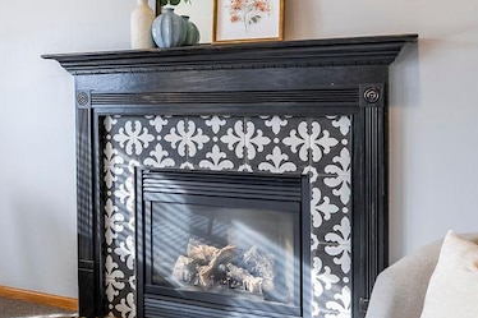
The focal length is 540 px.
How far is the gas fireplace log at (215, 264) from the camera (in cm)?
275.2
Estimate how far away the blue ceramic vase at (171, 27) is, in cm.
255.9
